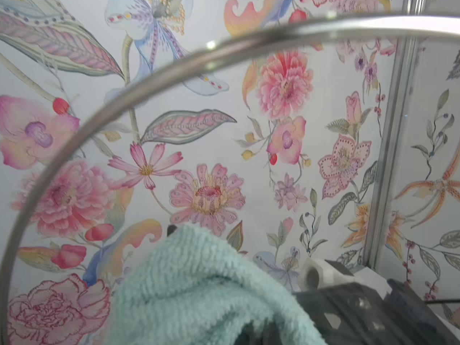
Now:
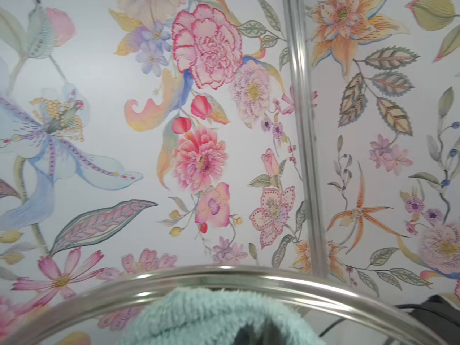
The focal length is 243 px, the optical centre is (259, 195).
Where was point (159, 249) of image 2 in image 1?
[230, 167]
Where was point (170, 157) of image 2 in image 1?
[257, 74]
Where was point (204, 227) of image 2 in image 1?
[274, 159]
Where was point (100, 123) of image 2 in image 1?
[200, 19]
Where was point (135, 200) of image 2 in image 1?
[218, 112]
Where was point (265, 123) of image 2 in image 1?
[360, 61]
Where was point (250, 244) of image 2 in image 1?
[313, 190]
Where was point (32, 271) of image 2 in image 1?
[125, 153]
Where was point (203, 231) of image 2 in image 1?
[272, 162]
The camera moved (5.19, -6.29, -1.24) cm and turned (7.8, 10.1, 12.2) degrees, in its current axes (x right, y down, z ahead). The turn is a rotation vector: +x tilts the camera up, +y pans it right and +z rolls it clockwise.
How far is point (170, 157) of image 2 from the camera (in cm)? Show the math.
Same point in image 1: (257, 74)
Lens distortion: small, but non-square pixels can throw off triangulation
Estimated depth ≈ 46.5 cm
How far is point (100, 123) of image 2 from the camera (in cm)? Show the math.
Same point in image 1: (200, 19)
Lens distortion: small, but non-square pixels can throw off triangulation
Estimated depth ≈ 38.6 cm
